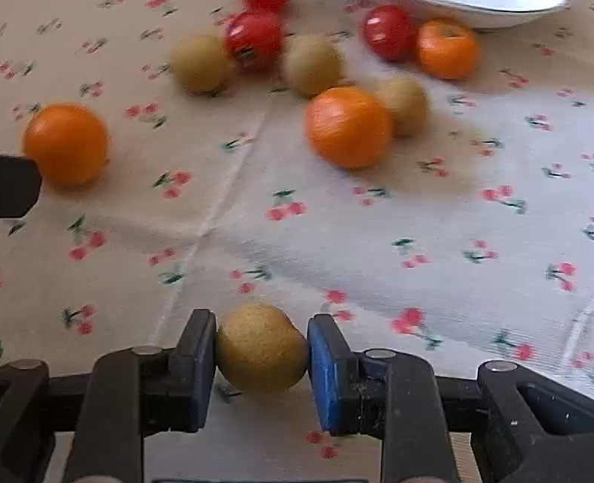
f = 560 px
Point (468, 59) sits 25.4 cm from the camera.
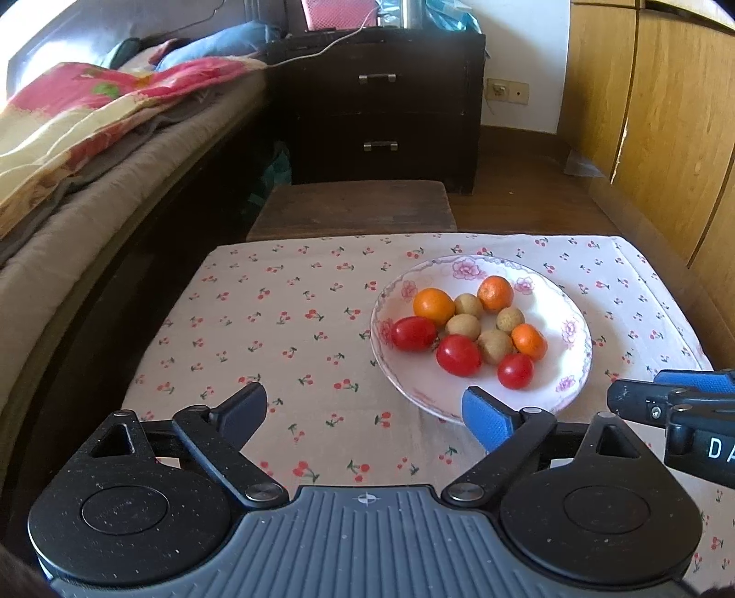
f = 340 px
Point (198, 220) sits 47.0 cm from the camera.
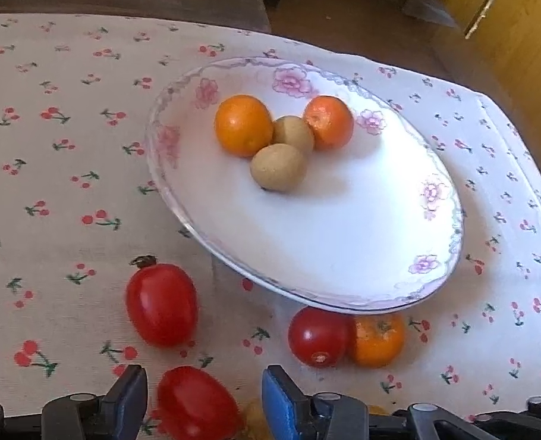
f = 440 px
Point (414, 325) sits 23.4 cm from the camera.
